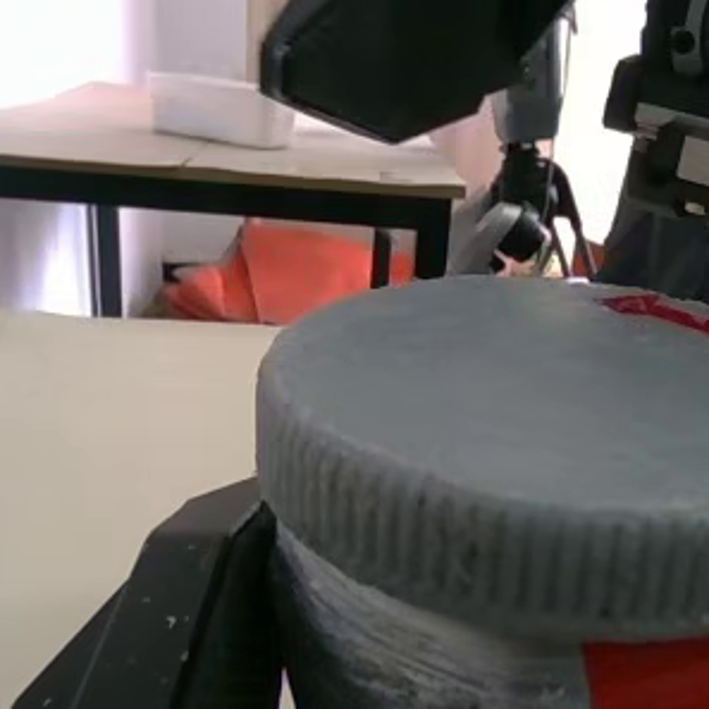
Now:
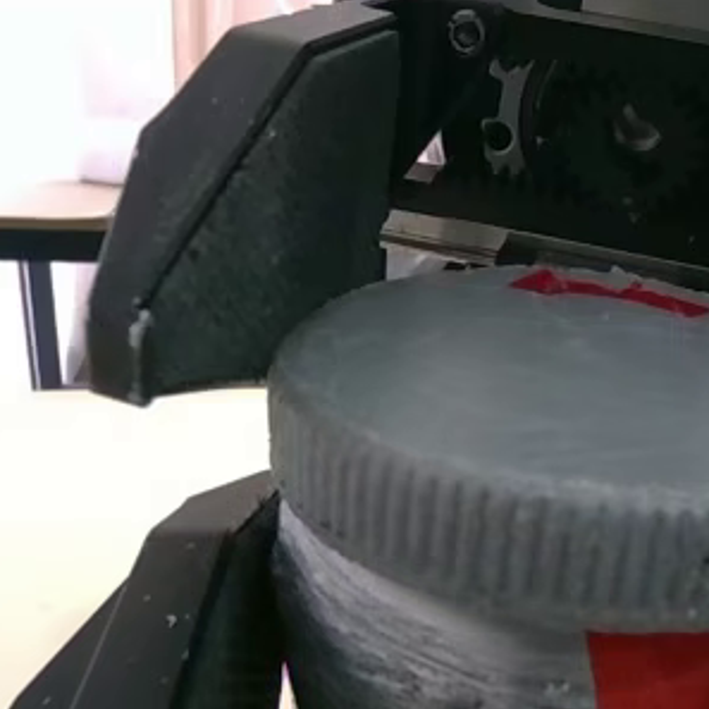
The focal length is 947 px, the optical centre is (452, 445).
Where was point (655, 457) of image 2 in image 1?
moved
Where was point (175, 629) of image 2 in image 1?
on the gripper
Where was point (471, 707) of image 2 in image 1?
moved
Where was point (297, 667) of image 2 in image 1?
on the gripper
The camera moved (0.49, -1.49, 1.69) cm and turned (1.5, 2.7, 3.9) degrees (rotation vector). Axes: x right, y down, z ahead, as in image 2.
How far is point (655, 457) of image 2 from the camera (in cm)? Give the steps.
Match in image 1: it moved, so can't triangulate
Estimated depth ≈ 6.3 cm
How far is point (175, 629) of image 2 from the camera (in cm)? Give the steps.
Match in image 1: it moves with the camera, so can't triangulate
Estimated depth ≈ 7.0 cm
